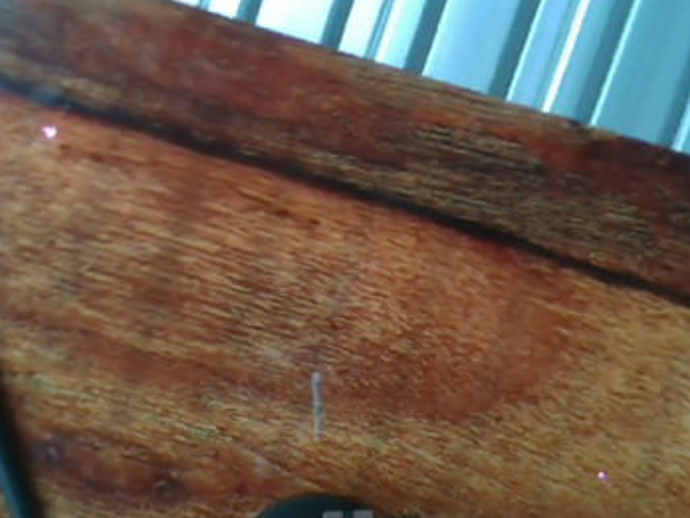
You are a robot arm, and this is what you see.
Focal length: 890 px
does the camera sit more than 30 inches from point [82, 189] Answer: No
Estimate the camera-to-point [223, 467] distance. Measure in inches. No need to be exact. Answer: 16 inches
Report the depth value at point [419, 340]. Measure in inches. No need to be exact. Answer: 16 inches
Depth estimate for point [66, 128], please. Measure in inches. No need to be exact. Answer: 16 inches
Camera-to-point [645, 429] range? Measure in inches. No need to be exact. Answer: 16 inches
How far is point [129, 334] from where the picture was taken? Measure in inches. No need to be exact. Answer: 16 inches
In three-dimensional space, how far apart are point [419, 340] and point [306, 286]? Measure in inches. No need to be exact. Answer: 2 inches
